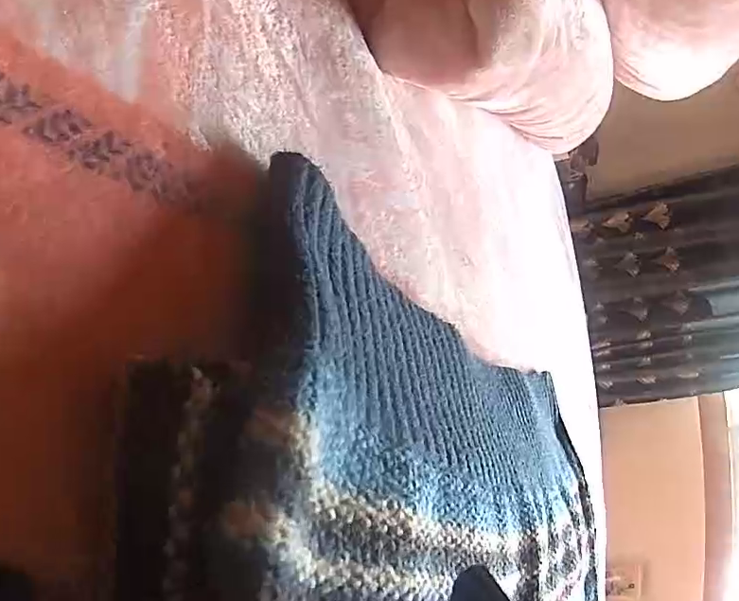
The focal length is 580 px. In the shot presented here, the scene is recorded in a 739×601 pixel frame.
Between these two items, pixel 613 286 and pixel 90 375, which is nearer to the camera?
pixel 90 375

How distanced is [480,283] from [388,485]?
25.6cm

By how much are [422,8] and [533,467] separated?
26.4 cm

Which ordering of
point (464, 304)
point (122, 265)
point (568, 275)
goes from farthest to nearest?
point (568, 275)
point (464, 304)
point (122, 265)

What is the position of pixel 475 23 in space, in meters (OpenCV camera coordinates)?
(0.064, -0.154, 0.293)

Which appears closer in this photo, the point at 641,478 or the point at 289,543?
the point at 289,543

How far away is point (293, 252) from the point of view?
0.153 metres

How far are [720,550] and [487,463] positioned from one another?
2.531 meters

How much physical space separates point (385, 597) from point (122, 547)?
0.072 m

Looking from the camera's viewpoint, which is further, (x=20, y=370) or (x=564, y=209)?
(x=564, y=209)

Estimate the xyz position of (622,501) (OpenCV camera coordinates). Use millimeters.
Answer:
(1165, 810, 2320)

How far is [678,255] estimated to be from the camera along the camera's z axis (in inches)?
97.02

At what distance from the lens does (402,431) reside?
177mm

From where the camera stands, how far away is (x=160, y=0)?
160 millimetres

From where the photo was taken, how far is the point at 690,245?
2.442 m

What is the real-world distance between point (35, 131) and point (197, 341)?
0.065m

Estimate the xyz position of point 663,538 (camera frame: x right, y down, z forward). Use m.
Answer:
(1.344, 0.928, 2.170)

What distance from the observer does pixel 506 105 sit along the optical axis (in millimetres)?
419

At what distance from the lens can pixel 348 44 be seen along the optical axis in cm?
28.1

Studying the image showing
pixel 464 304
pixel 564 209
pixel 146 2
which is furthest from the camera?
pixel 564 209

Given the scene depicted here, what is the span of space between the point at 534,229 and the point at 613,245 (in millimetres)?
2254

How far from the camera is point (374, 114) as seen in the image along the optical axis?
28.5cm

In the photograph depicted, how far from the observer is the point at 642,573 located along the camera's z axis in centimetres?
215.7
